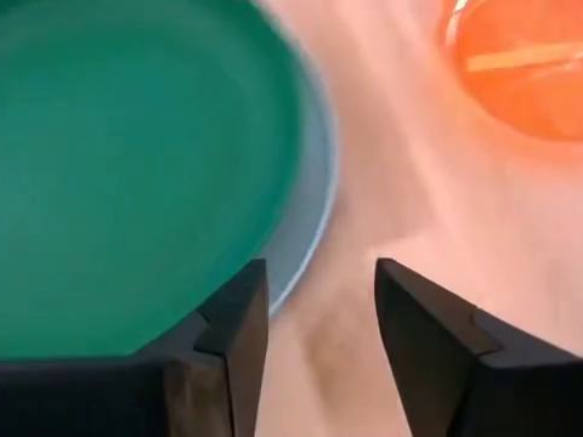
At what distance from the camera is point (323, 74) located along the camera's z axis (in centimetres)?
24.4

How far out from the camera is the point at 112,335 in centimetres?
17.1

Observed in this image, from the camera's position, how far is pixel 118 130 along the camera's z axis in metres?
0.210

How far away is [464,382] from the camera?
6.3 cm

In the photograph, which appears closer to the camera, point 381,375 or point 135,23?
point 381,375

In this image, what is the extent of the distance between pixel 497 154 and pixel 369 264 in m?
0.097

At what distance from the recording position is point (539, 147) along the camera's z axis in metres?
0.224

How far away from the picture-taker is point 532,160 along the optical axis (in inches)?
8.70

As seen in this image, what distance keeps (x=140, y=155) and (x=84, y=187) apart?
33 millimetres

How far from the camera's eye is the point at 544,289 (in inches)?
7.74

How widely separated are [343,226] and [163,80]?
126 mm

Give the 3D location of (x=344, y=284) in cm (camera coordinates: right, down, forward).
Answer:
(2.6, 3.3, 19.9)

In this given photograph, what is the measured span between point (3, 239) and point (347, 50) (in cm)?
22.1

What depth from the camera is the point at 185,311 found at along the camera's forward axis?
17.0 centimetres

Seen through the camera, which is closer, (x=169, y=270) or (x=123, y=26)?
(x=169, y=270)

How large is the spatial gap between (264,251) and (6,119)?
162 millimetres

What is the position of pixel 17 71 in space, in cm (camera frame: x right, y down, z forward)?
(-15.6, -8.4, 21.8)

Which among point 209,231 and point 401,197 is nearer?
point 209,231

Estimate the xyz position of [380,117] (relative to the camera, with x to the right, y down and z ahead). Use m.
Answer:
(0.052, -0.059, 0.232)

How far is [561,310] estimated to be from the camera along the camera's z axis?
0.193 m

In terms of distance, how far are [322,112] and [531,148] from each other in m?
0.120
